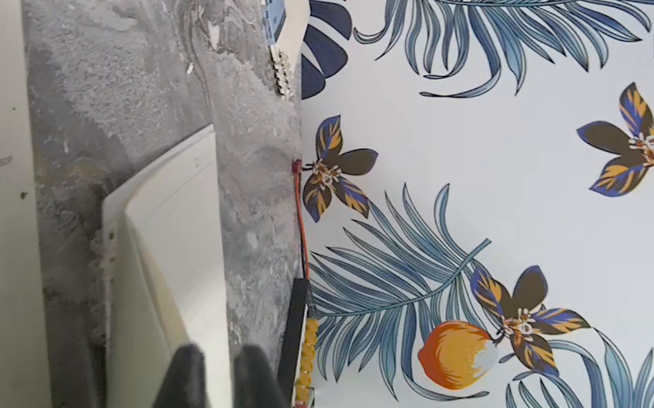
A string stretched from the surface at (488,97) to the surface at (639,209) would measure 18.9 centimetres.
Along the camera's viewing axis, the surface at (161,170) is 25.3 centimetres out.
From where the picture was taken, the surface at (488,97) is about 65.1 centimetres away.
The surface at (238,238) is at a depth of 39.7 centimetres.
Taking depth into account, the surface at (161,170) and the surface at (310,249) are 47.4 centimetres apart.
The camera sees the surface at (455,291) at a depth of 69.0 centimetres.
